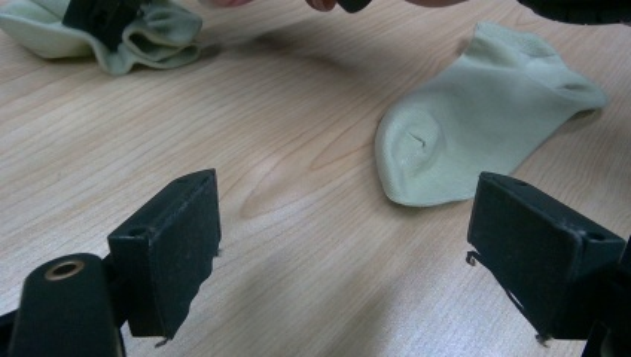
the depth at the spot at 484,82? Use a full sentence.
From the look of it, the spot at 484,82 is 208 mm from the camera.
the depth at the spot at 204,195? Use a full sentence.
From the look of it, the spot at 204,195 is 86 mm from the camera.
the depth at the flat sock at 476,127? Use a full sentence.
From the look of it, the flat sock at 476,127 is 182 mm from the camera.
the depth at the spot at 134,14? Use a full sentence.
From the look of it, the spot at 134,14 is 159 mm from the camera.
